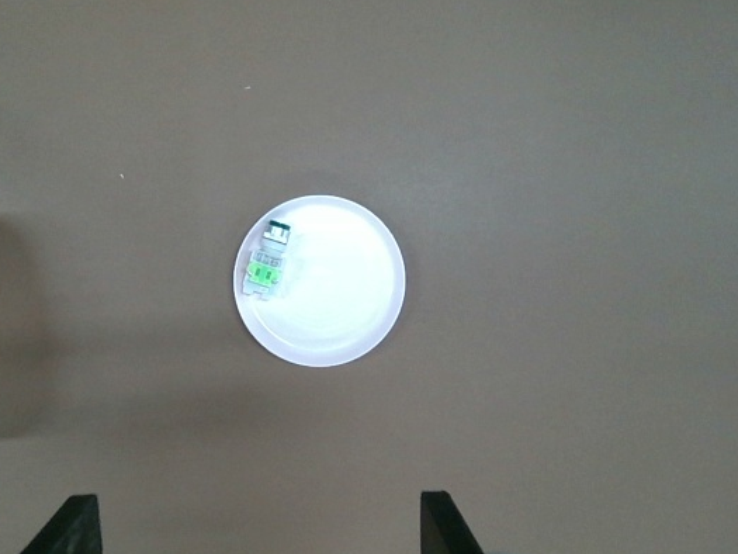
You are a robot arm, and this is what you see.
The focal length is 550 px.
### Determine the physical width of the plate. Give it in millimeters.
184 mm

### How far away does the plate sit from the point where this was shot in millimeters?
601 mm

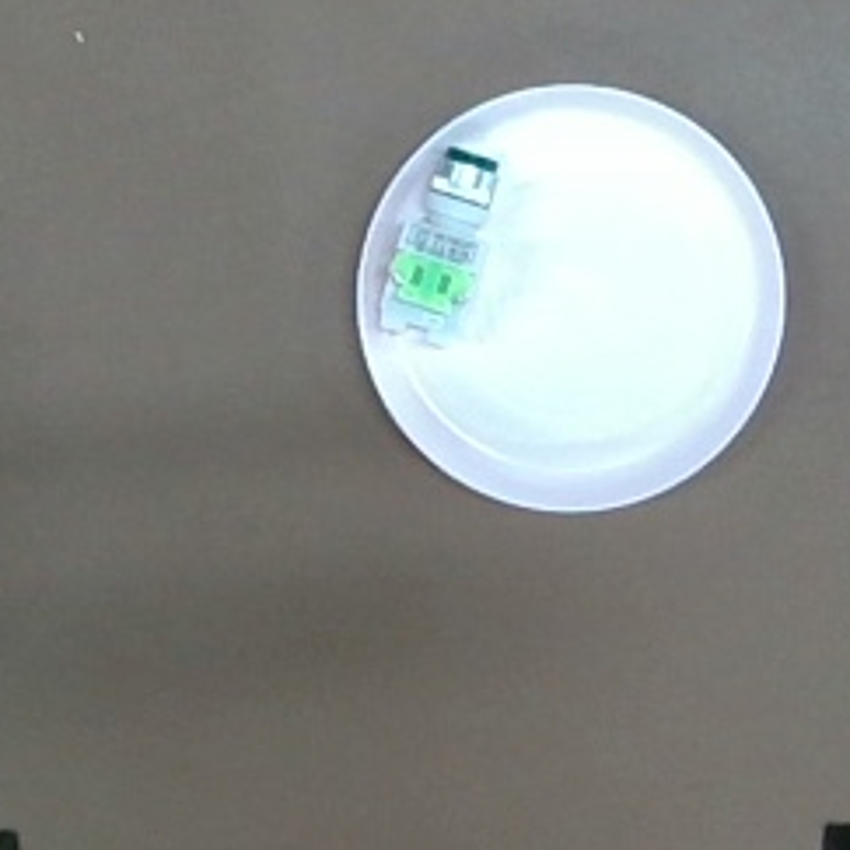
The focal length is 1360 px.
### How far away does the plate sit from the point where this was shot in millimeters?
601 mm

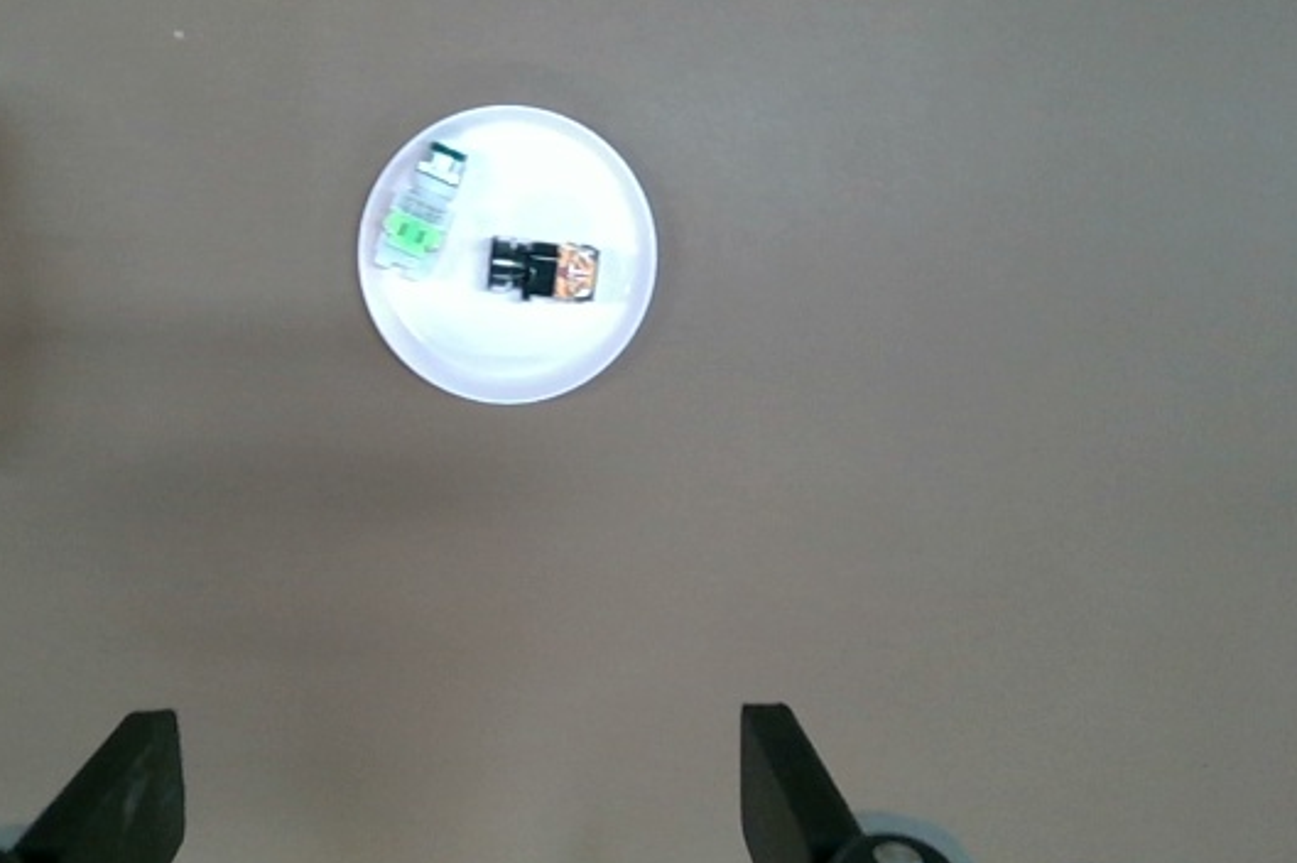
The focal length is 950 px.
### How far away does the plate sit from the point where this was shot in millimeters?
595 mm

